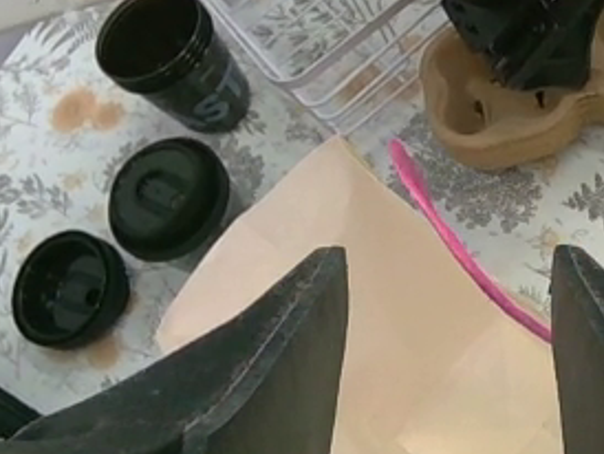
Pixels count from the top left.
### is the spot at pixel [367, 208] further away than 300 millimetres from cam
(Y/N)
Y

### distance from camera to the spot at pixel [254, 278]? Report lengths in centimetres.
Roughly 38 centimetres from the viewpoint.

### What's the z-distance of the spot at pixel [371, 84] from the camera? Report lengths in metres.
Estimated at 0.70 metres.

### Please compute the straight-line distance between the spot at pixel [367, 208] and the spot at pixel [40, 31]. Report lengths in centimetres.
Somewhere around 61 centimetres.

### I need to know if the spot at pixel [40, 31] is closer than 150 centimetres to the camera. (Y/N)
Y

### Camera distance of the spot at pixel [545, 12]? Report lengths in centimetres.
Looks like 46 centimetres.

